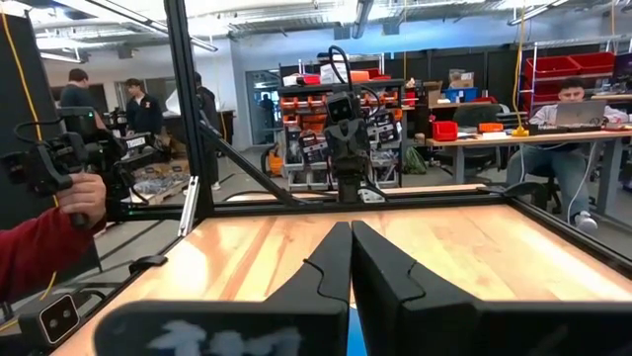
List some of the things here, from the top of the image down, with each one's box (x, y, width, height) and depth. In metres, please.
1. red plastic bin: [570, 52, 45, 22]; 3.283 m
2. red plastic bin: [525, 56, 55, 27]; 3.387 m
3. cardboard box: [449, 72, 25, 16]; 4.065 m
4. black metal shelving unit: [278, 79, 126, 111]; 2.381 m
5. blue plastic bin: [444, 87, 34, 16]; 3.742 m
6. red plastic bin: [403, 91, 13, 15]; 2.602 m
7. silver laptop: [555, 100, 50, 26]; 2.369 m
8. black office chair: [434, 104, 67, 71]; 3.164 m
9. red plastic bin: [433, 121, 25, 20]; 2.278 m
10. black office chair: [528, 165, 34, 50]; 2.595 m

